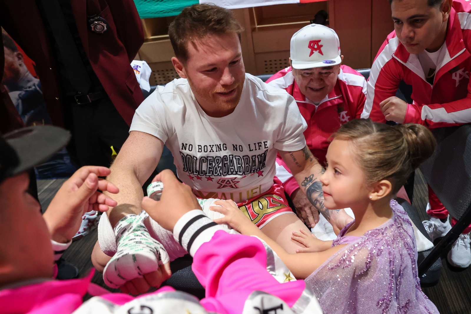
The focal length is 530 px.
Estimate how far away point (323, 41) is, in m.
1.965
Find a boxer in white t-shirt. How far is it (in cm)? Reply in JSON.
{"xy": [216, 134], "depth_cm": 165.1}
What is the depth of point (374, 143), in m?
1.314
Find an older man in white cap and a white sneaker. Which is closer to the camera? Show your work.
Older man in white cap: pixel (317, 99), depth ~ 201.9 cm
White sneaker: pixel (87, 224), depth ~ 240.8 cm
Compare the depths: 201.9 < 240.8
Closer to the camera: older man in white cap
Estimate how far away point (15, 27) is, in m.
1.922
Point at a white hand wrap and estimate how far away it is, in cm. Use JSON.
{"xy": [133, 252], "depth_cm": 123.7}
